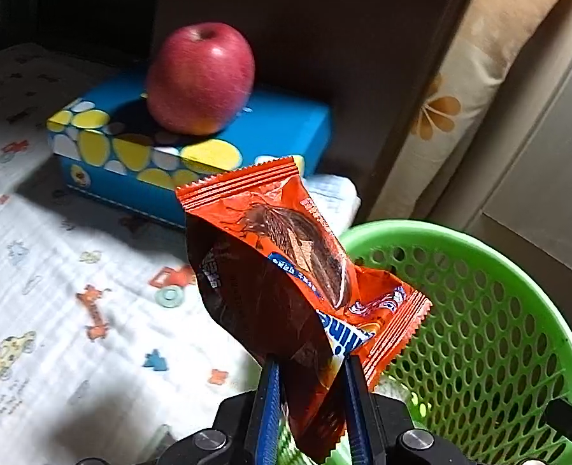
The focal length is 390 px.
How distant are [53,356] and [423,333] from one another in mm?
361

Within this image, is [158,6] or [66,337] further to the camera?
[158,6]

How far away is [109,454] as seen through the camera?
0.641 feet

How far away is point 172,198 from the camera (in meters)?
0.306

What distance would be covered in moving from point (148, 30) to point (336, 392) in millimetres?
610

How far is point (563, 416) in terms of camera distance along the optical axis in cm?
16.3

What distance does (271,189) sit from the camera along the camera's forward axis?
0.156 meters

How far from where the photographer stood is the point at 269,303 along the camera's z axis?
0.120 meters

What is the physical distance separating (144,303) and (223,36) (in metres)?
0.207

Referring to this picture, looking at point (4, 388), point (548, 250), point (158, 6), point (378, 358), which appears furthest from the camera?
point (548, 250)

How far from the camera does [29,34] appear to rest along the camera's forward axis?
1.966ft

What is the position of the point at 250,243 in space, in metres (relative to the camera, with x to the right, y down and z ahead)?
(-0.011, 0.004, 0.126)

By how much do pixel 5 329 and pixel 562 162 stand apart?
72.9cm

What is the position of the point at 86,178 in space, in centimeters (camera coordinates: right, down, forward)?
(-18.4, -5.3, 32.7)

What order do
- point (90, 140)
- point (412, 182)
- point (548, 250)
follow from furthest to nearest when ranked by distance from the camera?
point (412, 182) > point (548, 250) > point (90, 140)

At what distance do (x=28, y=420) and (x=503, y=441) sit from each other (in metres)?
0.405

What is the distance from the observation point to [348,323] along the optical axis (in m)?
0.119

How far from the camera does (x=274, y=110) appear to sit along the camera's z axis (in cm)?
34.5

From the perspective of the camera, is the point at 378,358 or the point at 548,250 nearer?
the point at 378,358

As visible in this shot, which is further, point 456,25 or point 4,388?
point 456,25

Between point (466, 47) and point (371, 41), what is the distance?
329mm

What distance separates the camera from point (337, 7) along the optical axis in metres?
0.322

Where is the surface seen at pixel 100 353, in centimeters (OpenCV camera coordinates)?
(-13.1, 8.1, 24.3)
